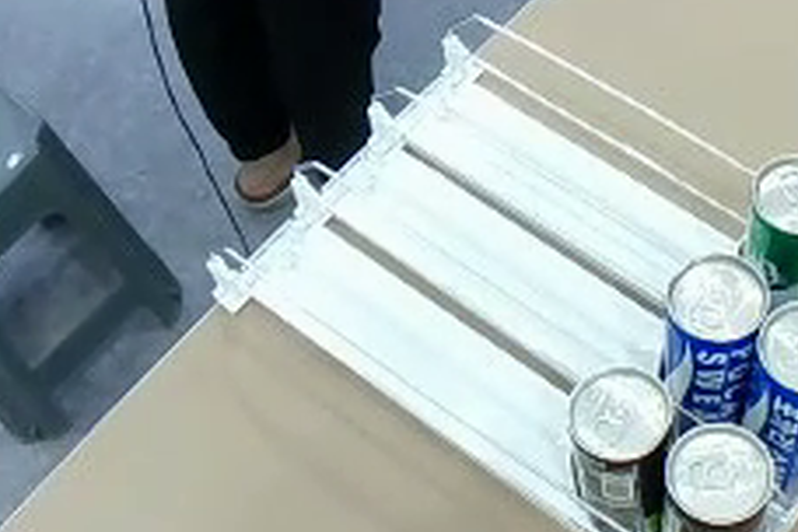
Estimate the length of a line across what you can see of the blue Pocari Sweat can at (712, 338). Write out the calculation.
True size ≈ 4.3 cm
Edges: (668, 330), (754, 347)
Apparent size = sqrt((754 - 668)^2 + (347 - 330)^2) = 88 px
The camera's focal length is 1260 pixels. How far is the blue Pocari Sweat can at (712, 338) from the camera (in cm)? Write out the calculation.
Distance = focal length * true size / apparent size = 1260 * 4.3 / 88 = 61.6 cm
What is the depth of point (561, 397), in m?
0.748
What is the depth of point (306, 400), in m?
0.758
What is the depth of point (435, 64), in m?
2.073
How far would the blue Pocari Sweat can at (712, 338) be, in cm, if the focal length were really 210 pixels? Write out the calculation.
Distance = focal length * true size / apparent size = 210 * 4.3 / 88 = 10.3 cm
